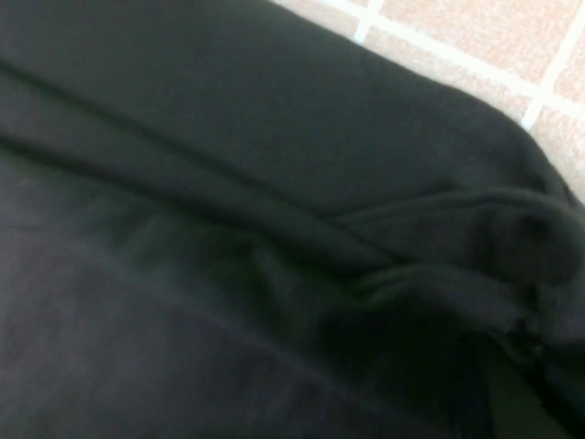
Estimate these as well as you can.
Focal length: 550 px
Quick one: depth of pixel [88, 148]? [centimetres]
15.8 cm
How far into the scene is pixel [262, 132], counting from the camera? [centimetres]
15.5 cm
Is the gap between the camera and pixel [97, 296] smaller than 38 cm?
yes
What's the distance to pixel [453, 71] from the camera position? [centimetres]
15.3 cm
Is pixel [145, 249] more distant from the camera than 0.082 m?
yes
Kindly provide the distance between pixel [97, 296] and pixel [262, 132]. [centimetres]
6.6 cm
